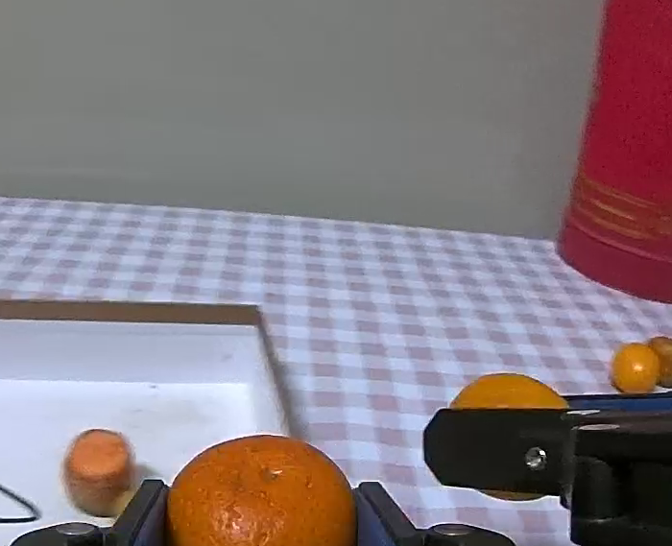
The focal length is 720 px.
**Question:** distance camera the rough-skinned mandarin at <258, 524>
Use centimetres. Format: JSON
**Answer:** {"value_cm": 12.7}

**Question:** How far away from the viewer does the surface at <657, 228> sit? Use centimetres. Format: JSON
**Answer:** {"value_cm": 54.2}

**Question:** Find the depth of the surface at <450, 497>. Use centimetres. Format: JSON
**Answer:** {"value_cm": 30.8}

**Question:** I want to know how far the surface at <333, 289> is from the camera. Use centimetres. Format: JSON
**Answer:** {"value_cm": 49.9}

